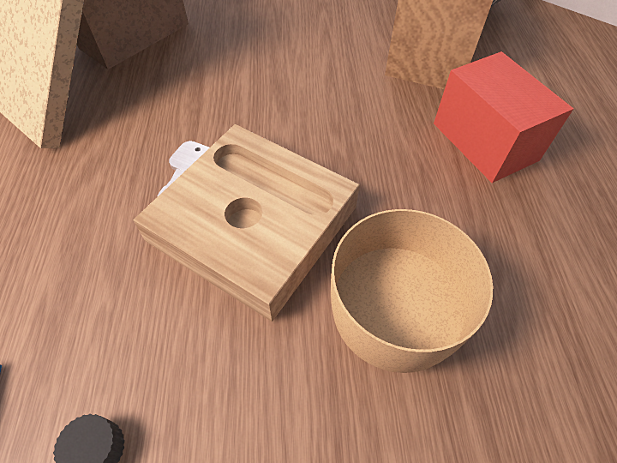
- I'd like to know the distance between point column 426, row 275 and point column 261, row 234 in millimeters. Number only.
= 96
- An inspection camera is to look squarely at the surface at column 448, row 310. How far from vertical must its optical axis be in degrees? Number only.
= 0
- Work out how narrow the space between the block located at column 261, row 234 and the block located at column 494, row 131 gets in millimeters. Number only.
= 91
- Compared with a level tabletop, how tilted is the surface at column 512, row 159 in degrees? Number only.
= 90
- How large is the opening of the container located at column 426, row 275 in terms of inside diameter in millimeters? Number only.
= 74
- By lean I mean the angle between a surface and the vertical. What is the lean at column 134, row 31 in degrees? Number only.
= 0
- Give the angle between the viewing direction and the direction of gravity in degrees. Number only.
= 33
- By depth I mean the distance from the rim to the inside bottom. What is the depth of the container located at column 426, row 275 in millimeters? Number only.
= 35
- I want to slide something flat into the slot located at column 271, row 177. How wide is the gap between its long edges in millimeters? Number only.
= 21
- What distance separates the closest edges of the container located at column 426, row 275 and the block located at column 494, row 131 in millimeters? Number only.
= 78
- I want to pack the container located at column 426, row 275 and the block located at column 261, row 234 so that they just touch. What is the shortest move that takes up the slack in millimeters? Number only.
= 15
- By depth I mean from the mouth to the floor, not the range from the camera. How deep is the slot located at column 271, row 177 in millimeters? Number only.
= 9
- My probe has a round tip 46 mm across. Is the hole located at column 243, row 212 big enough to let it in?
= no
